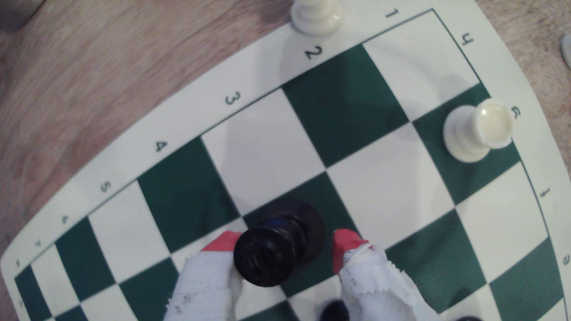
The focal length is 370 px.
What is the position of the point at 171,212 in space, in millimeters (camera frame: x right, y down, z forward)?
(-54, 19, 146)

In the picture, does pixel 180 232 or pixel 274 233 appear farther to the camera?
pixel 180 232

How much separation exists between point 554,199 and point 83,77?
0.241 meters

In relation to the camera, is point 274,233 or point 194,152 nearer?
point 274,233

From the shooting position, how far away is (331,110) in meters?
0.139

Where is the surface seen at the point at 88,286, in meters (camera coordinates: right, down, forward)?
(-0.110, 0.062, 0.151)

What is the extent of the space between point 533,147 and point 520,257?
0.048m

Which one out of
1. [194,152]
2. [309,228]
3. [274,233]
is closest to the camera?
[274,233]

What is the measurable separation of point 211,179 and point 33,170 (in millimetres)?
126

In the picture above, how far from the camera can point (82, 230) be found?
0.153m

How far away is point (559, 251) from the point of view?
0.395 ft

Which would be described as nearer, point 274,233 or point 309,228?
point 274,233

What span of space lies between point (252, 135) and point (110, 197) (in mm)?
75

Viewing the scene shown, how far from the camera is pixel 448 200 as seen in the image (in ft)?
0.428

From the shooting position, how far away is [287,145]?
14.1 cm

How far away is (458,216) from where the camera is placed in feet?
0.425

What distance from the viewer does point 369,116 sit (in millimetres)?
137

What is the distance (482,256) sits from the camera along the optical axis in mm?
127

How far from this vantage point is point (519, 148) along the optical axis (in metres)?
0.127

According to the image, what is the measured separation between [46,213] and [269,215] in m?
0.136

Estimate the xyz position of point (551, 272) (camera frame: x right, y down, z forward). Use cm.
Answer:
(11.5, 4.8, 12.0)

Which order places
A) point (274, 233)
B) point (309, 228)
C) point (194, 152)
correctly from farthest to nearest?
point (194, 152)
point (309, 228)
point (274, 233)

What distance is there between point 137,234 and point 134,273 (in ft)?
0.063
